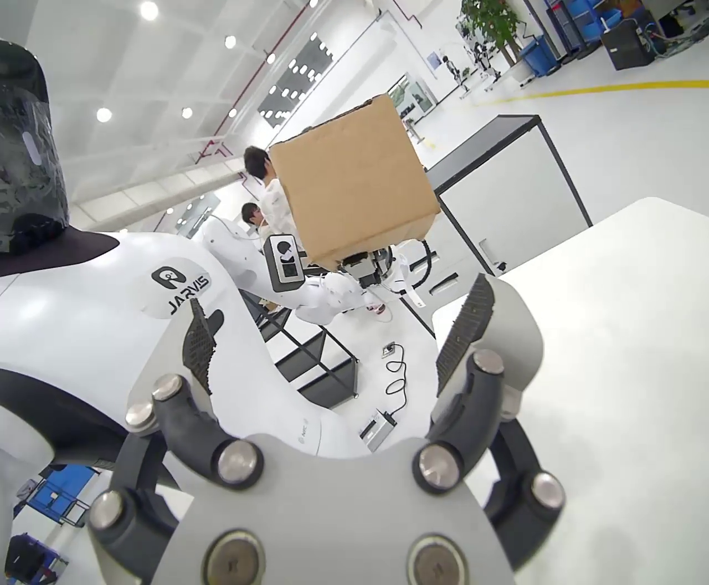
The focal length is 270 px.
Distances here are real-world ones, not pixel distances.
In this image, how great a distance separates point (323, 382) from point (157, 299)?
2.298 m

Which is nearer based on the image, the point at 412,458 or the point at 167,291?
the point at 412,458

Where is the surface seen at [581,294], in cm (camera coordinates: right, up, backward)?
(49.7, -2.0, -52.4)

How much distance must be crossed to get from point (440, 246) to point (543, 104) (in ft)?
13.123

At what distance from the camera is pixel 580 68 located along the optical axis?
316.5 centimetres

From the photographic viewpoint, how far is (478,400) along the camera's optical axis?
0.067 metres

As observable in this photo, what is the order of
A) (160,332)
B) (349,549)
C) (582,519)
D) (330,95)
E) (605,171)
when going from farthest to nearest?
(330,95), (605,171), (582,519), (160,332), (349,549)

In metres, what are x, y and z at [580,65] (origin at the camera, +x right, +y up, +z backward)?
(3.319, 3.048, -3.263)

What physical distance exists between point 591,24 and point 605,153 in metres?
2.868

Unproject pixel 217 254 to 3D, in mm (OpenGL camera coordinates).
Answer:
(-230, 56, -495)

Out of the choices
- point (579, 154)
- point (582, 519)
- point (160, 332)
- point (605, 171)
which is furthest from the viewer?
point (579, 154)

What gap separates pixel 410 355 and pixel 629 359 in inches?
64.08

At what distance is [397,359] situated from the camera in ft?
6.663

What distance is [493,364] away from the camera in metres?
0.074

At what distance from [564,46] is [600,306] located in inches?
205.72

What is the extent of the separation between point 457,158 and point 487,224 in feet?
1.025

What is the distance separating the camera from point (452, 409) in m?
0.068

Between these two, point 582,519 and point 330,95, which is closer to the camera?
point 582,519

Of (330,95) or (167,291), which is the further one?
(330,95)

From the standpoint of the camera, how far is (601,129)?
2.030m

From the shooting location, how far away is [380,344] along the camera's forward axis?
2338 millimetres

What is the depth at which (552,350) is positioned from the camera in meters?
0.487

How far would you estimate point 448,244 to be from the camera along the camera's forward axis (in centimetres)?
104.0
